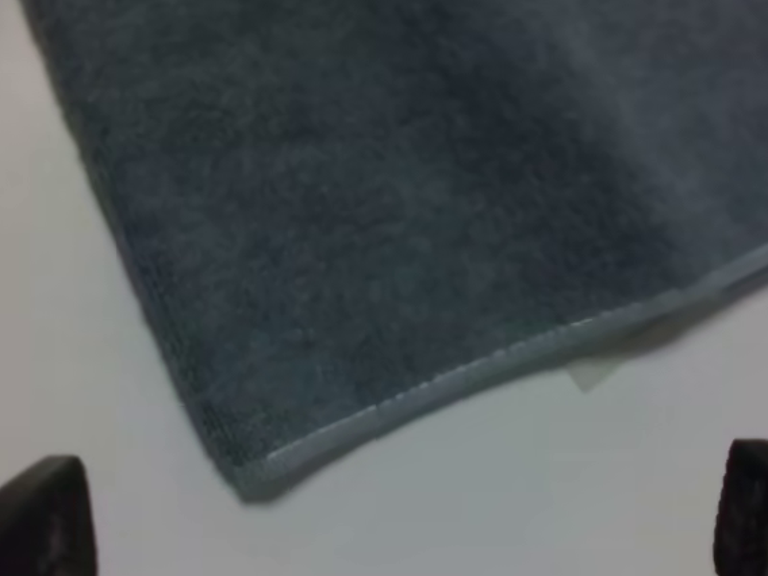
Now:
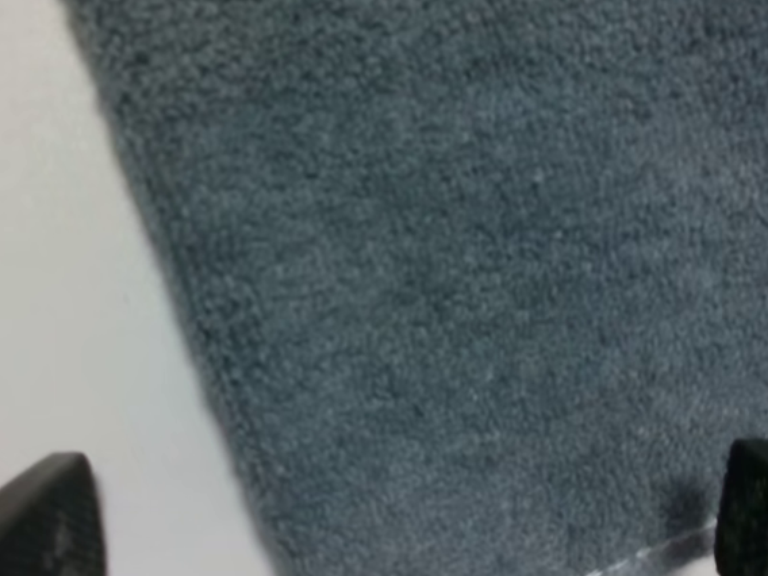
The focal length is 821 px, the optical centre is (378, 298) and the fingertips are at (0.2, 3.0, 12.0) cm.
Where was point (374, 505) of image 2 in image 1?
[241, 362]
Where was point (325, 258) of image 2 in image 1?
[208, 233]
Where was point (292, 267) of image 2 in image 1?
[190, 236]
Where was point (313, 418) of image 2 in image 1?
[205, 315]
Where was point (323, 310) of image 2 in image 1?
[209, 260]
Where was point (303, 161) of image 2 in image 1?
[194, 182]
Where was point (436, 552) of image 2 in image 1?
[278, 390]
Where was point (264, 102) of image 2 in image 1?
[171, 152]
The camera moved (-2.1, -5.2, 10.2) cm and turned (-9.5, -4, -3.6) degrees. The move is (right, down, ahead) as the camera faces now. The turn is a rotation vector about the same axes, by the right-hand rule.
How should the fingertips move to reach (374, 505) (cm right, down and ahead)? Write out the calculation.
Same point in image 1: (241, 362)
Lens distortion: small
With the camera's turn undone = (241, 362) rotated by (9.5, 4, 3.6) degrees = (300, 219)
Shift in y = 219 - 505 = -286 px
Pixels from centre = 219 - 298 = -79 px
Depth = (focal length * move down - pixels from centre * move ahead) / shift = (821 * (-5.2) - (-79) * 10.2) / (-286) = (-4269.2 - (-805.8)) / (-286) = -3463.4 / (-286) = 12.1 cm
Right of the camera = (x - centre x) * depth / focal length = (374 - 378) * 12.1 / 821 = -0.1 cm
Down from the camera = (y - centre y) * depth / focal length = (505 - 298) * 12.1 / 821 = 3.1 cm
From the fingertips = (right, down, depth) - fingertips = (-0.1, 3.1, 12.1) - (0.2, 3.0, 12.0) = (-0.3, 0.1, 0.1) cm
Between the fingers? yes
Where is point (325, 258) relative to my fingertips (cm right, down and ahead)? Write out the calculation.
Same point in image 1: (208, 233)
Lens distortion: small
With the camera's turn undone = (208, 233) rotated by (9.5, 4, 3.6) degrees = (272, 85)
Shift in y = 85 - 258 = -173 px
Pixels from centre = 85 - 298 = -213 px
Depth = (focal length * move down - pixels from centre * move ahead) / shift = (821 * (-5.2) - (-213) * 10.2) / (-173) = (-4269.2 - (-2172.6)) / (-173) = -2096.6 / (-173) = 12.1 cm
Right of the camera = (x - centre x) * depth / focal length = (325 - 378) * 12.1 / 821 = -0.8 cm
Down from the camera = (y - centre y) * depth / focal length = (258 - 298) * 12.1 / 821 = -0.6 cm
From the fingertips = (right, down, depth) - fingertips = (-0.8, -0.6, 12.1) - (0.2, 3.0, 12.0) = (-1.0, -3.6, 0.1) cm
Between the fingers? no
